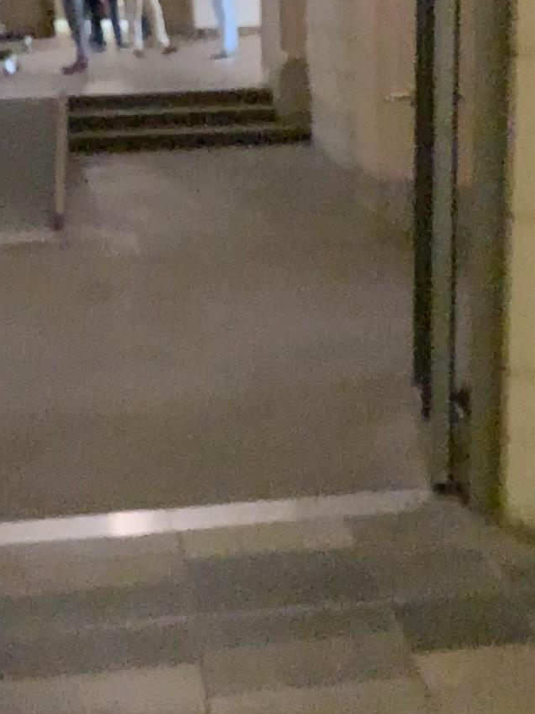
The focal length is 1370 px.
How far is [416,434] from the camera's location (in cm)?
426

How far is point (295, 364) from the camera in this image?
197 inches

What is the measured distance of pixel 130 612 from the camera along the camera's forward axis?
3.20m

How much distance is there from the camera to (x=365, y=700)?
2.79 meters

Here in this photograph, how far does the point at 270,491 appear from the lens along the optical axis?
12.8ft

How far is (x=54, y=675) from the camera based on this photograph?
292cm
